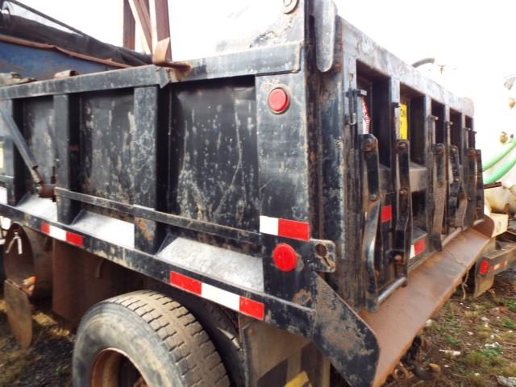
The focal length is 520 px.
Q: Is the mud flap at pixel [18, 313] out past 100 centimeters from the camera?
A: Yes.
Q: Does the red and white reflective tape at pixel [218, 296] lie beyond 300 centimeters of the camera?
A: No.
Q: Of the two, the rusted metal bracket at pixel [371, 216] and the yellow warning sticker at pixel [404, 122], which one is farther back?
A: yellow warning sticker
Q: What's the range from the camera to the spot at pixel [421, 195], in cm? Just the number.
A: 213
